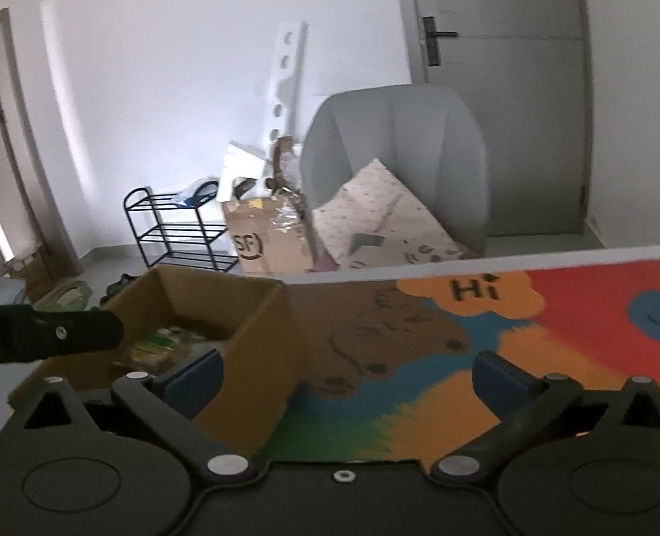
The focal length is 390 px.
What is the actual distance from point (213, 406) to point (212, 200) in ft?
5.759

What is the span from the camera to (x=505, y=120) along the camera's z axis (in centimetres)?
160.0

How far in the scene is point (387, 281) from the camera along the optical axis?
45.8cm

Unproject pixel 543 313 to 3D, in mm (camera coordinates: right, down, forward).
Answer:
(213, 47, 351)

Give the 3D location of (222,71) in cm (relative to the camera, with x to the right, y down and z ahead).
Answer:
(-53.9, -96.6, 172.9)

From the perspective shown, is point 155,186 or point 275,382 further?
point 155,186

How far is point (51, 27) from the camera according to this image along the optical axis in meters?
1.716

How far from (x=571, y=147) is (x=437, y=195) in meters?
1.148

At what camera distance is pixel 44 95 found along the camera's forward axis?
6.325 feet

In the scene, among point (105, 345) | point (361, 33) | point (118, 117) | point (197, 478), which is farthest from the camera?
point (118, 117)

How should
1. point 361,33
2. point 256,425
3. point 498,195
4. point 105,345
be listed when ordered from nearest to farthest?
point 105,345
point 256,425
point 361,33
point 498,195

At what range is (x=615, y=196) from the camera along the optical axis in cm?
136.0

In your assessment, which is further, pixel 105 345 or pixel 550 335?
pixel 550 335

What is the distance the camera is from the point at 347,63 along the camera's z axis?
1615mm

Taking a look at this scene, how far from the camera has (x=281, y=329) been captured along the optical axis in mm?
284

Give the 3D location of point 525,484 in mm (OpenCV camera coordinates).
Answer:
(30, 33, 48)

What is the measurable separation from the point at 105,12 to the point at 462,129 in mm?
2130

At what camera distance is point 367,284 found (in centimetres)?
46.0

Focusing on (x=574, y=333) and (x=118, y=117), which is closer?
(x=574, y=333)

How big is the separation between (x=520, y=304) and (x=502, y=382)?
309mm

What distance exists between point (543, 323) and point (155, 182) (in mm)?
2268

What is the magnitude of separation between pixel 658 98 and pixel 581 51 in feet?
2.029

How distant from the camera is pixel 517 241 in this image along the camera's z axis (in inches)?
73.02
